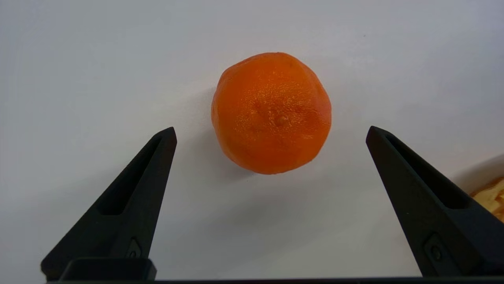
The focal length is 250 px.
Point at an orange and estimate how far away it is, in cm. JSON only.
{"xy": [270, 103], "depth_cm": 12.8}
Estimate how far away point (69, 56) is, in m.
0.184
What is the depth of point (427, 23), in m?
0.206
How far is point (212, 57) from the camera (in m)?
0.193
